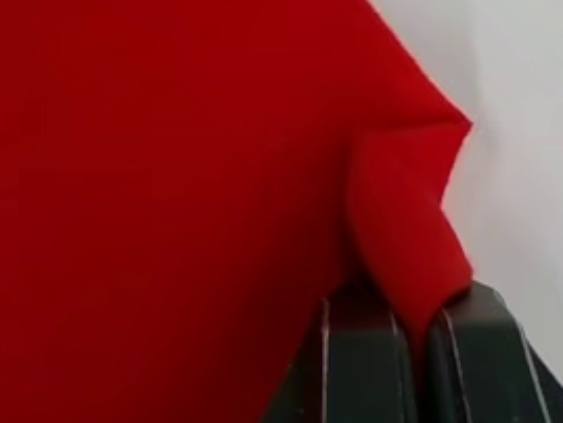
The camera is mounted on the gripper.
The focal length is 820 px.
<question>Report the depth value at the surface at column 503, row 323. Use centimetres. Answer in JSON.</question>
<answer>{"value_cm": 7.1}</answer>
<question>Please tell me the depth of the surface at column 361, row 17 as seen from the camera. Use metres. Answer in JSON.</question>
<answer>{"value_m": 0.108}</answer>
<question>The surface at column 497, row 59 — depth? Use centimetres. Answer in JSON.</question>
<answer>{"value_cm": 11.4}</answer>
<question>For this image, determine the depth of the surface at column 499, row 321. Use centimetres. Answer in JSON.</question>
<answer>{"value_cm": 7.1}</answer>
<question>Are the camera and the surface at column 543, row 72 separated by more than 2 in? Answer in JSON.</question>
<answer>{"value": true}</answer>
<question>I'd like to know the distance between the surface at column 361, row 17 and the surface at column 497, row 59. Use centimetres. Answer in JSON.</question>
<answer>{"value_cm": 2.1}</answer>
